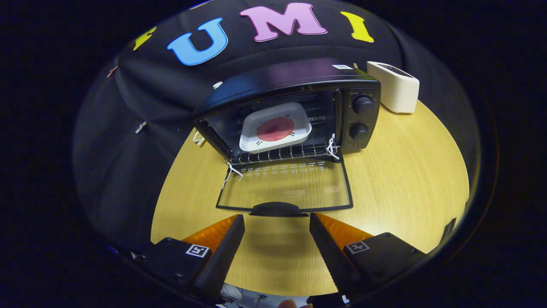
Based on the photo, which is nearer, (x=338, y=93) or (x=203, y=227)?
(x=338, y=93)

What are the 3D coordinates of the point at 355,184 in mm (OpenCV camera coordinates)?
(164, 60, 258)

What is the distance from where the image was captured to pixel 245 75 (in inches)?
11.79

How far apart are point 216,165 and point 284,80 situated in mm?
341

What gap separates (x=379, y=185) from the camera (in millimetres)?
235

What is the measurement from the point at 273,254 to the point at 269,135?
287mm

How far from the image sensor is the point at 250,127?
13.32 inches

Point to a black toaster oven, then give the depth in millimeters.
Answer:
(295, 81), 187 millimeters

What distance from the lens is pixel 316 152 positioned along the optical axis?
0.883 feet

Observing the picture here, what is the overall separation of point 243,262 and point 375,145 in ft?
1.453

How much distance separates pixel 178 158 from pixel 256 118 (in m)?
0.462

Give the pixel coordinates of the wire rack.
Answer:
(282, 153)

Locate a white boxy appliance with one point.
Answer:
[395, 87]

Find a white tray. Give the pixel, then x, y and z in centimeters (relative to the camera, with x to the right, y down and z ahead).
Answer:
(299, 115), at (5.1, -11.5, 30.1)

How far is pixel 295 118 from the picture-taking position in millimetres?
302

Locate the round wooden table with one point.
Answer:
(397, 180)

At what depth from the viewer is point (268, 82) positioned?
8.36 inches

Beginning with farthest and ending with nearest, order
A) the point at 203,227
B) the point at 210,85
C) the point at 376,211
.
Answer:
the point at 210,85 → the point at 203,227 → the point at 376,211

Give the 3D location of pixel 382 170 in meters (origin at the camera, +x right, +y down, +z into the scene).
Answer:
(0.237, 0.029, 0.249)

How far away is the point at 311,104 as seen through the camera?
0.348 m

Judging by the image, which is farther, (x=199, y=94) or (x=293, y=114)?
(x=199, y=94)

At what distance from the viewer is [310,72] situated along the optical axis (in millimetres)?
201
